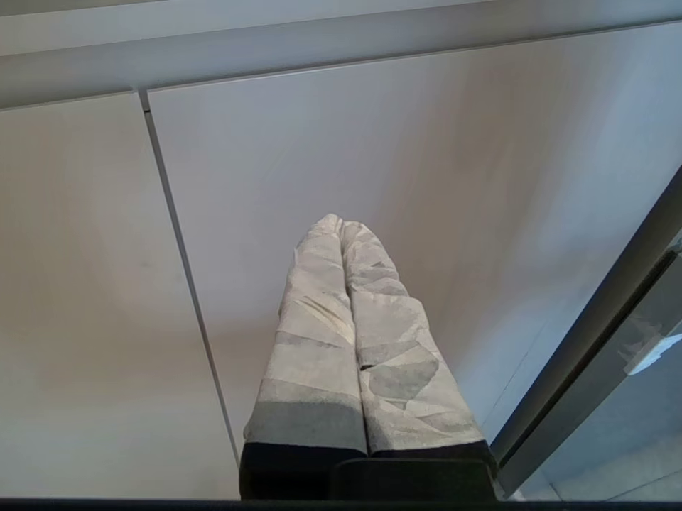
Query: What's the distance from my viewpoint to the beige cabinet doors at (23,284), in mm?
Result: 354 millimeters.
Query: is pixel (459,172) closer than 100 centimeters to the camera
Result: Yep.
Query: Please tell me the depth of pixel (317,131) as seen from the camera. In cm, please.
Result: 34.2 centimeters.
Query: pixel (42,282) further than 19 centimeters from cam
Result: Yep.
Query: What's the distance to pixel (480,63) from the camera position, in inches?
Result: 13.6 inches.
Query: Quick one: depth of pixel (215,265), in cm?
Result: 40.1 centimeters.
